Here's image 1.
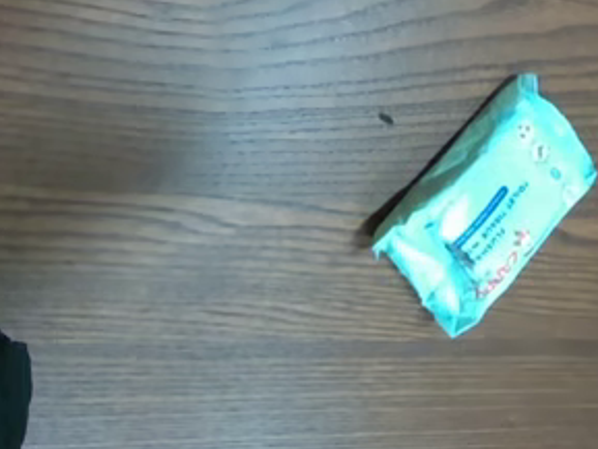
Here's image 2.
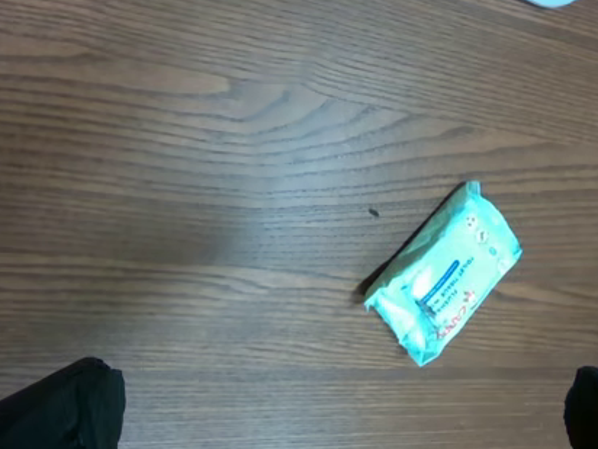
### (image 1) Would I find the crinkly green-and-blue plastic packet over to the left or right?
Right.

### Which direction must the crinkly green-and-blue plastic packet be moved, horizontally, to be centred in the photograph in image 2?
Left.

